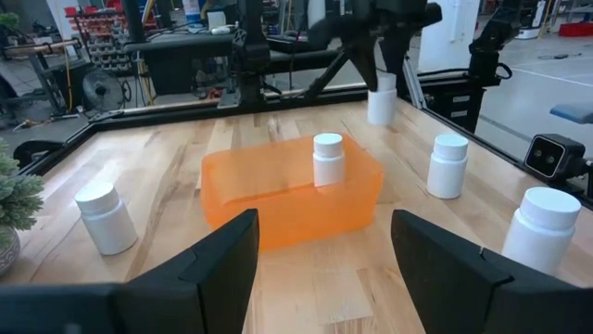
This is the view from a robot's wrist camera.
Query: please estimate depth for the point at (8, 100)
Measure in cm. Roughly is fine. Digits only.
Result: 311
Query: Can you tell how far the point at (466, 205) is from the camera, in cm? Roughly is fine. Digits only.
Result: 37
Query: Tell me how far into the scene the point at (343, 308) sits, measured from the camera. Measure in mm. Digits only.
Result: 256
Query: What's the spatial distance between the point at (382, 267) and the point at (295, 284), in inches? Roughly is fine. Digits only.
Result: 3
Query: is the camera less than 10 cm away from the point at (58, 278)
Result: No.
